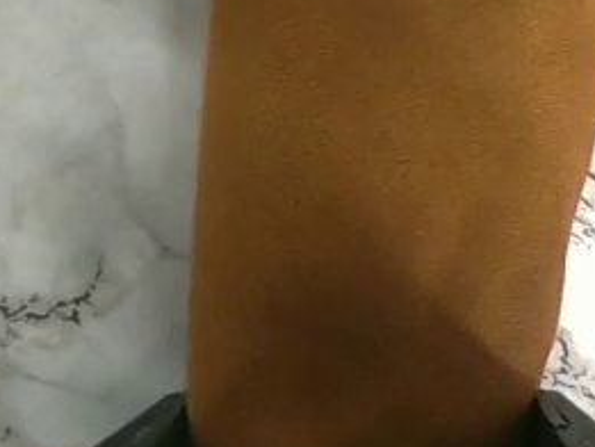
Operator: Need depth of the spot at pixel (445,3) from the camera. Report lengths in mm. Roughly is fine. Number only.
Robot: 126
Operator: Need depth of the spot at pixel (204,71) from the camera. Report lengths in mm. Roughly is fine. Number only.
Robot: 143
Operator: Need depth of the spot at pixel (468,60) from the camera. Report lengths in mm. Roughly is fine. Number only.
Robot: 128
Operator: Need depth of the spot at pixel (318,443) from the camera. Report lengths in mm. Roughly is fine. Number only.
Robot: 136
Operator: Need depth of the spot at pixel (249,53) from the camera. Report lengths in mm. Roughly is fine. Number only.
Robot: 129
